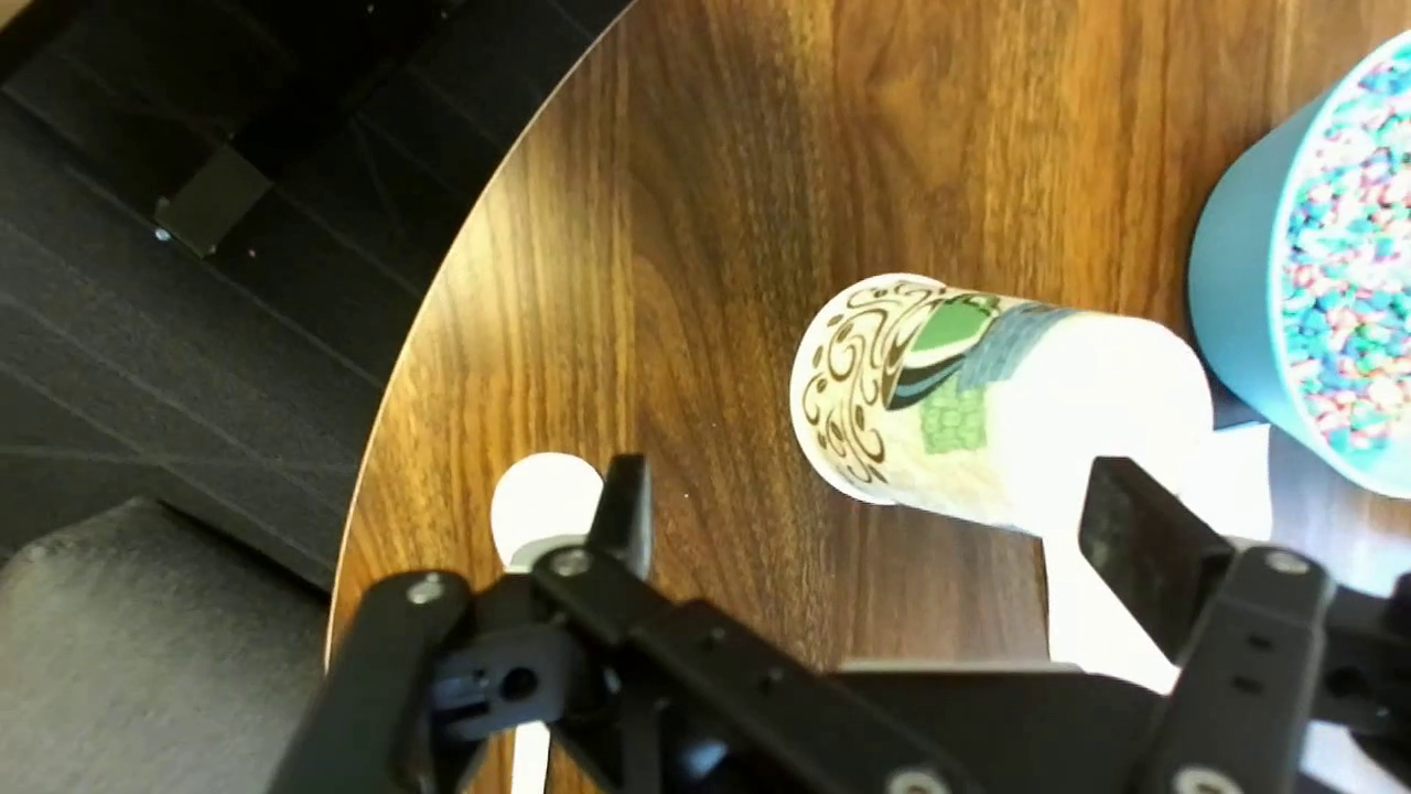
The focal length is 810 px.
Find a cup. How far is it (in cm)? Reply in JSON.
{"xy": [967, 389], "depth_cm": 21.8}
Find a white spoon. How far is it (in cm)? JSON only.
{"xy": [551, 483], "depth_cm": 27.0}
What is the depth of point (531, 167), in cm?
26.6
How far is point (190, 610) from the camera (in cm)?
91.0
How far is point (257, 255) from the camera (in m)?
1.171
